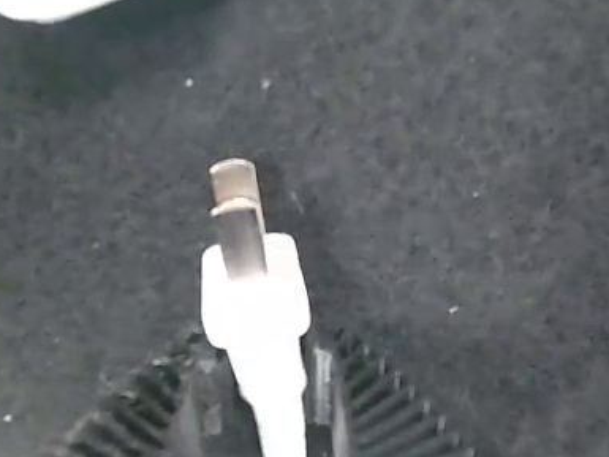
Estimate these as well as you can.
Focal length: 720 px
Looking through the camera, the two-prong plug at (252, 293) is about 4.1 in away.
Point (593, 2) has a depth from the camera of 4.2 in.
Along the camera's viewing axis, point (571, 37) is 4.3 in out.
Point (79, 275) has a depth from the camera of 4.4 in.
